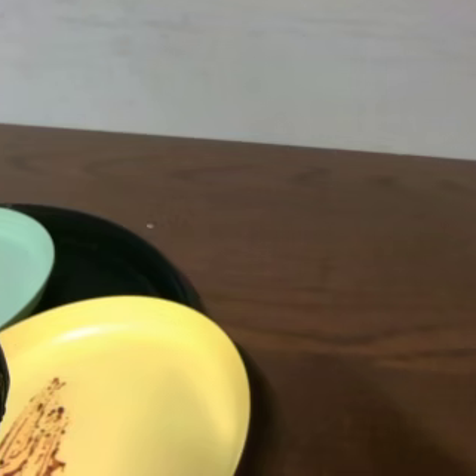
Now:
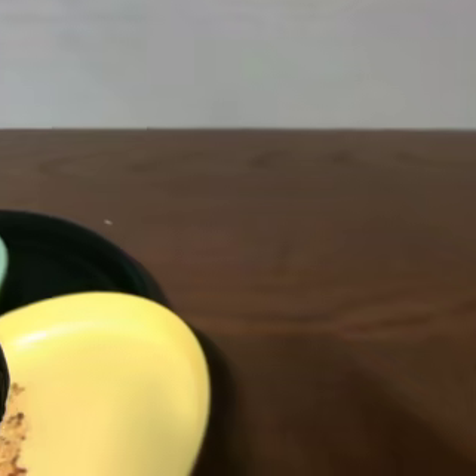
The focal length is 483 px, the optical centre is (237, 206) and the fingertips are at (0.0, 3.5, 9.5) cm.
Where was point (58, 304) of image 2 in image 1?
[98, 305]
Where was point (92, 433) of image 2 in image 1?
[128, 435]
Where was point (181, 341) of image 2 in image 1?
[219, 352]
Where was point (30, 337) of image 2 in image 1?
[70, 335]
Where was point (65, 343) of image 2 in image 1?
[106, 343]
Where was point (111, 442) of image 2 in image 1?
[147, 446]
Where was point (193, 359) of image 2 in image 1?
[231, 372]
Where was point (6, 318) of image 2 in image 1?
[47, 314]
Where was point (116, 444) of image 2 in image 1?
[151, 448]
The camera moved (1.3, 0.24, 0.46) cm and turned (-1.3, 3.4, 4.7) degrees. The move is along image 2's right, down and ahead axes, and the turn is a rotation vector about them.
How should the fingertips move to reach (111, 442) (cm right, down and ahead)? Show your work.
Same point in image 1: (147, 446)
Lens distortion: small
Corrected for the turn = (147, 446) rotated by (1.3, -3.4, -4.7) degrees = (138, 443)
Parallax in x = 138 − 111 = 27 px
Pixels from centre = 138 − 237 = -99 px
Depth = (focal length × move right − pixels from centre × move ahead) / parallax = (483 × 1.3 − (-99) × 0.46) / 27 = (627.9 − (-45.54)) / 27 = 673.44 / 27 = 24.9 cm
Right of the camera = (x − centre x) × depth / focal length = (111 − 237) × 24.9 / 483 = -6.5 cm
Down from the camera = (y − centre y) × depth / focal length = (442 − 206) × 24.9 / 483 = 12.2 cm
From the fingertips = (right, down, depth) − fingertips = (-6.5, 12.2, 24.9) − (0.0, 3.5, 9.5) = (-6.5, 8.7, 15.4) cm
Would the fingertips close on that exact spot? no
